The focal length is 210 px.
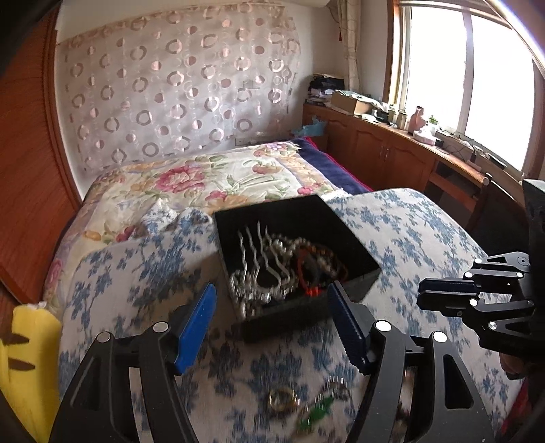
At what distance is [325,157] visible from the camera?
121.9 centimetres

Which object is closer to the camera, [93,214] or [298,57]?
[93,214]

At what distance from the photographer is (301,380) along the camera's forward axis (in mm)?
142

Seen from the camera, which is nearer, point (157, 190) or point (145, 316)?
point (145, 316)

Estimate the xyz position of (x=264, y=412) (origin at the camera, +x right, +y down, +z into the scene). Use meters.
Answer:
(-0.006, 0.143, 0.120)

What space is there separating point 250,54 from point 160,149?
1241 millimetres

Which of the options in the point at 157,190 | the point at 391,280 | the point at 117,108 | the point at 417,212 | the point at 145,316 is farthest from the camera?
the point at 117,108

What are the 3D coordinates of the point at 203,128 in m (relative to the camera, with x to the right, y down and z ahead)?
(-0.653, -0.975, 1.734)

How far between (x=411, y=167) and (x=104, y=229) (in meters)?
1.713

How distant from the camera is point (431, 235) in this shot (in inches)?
11.28

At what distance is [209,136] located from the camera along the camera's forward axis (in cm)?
181.0

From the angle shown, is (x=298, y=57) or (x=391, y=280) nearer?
(x=391, y=280)

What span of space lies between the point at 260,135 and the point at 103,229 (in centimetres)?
174.6

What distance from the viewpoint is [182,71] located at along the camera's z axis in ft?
4.245

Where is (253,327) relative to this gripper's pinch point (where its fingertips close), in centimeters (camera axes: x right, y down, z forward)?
(-1.3, 3.5, 1.2)

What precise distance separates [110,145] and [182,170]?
1.146m

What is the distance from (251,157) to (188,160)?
38.6 cm

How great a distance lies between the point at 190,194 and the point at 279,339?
2.748ft

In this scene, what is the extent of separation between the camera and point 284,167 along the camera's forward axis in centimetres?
110.0

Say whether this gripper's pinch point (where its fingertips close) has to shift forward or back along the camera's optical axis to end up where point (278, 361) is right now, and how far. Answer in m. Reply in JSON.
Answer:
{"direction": "forward", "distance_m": 0.025}

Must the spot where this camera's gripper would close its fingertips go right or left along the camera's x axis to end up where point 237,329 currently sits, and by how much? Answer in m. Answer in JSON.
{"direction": "left", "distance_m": 0.032}

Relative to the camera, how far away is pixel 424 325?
171mm

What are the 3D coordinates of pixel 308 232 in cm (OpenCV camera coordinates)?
(4.6, 0.0, 26.2)

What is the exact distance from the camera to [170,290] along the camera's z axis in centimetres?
20.4

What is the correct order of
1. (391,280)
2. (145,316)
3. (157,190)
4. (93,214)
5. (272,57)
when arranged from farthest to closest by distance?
(272,57) > (157,190) > (93,214) > (391,280) > (145,316)

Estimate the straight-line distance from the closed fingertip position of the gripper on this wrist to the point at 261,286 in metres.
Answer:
0.078

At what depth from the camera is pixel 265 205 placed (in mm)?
234
